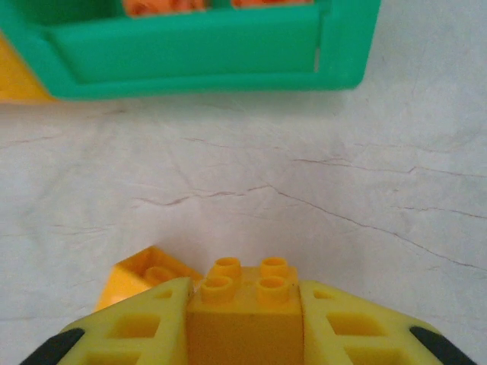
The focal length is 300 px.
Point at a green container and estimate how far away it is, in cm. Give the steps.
Pixel: (87, 51)
Edges: (17, 49), (369, 49)
Span in pixels = 369 - 17 = 352 px
Actual span ≈ 11.9 cm
Distance from the camera = focal length * actual span / span in pixels = 300 * 11.9 / 352 = 10.1 cm
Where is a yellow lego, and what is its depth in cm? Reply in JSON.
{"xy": [134, 279], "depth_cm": 11.9}
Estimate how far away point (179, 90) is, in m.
0.11
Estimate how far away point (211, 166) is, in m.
0.14
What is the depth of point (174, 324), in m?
0.06
